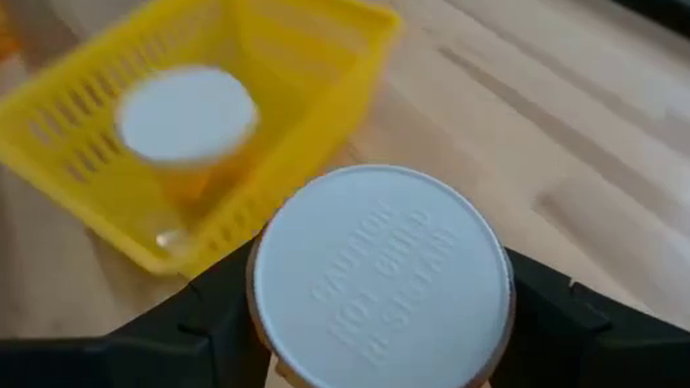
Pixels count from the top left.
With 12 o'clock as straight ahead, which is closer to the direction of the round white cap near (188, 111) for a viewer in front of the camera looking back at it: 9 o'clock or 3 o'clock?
3 o'clock.
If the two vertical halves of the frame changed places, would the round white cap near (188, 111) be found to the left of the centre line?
No.
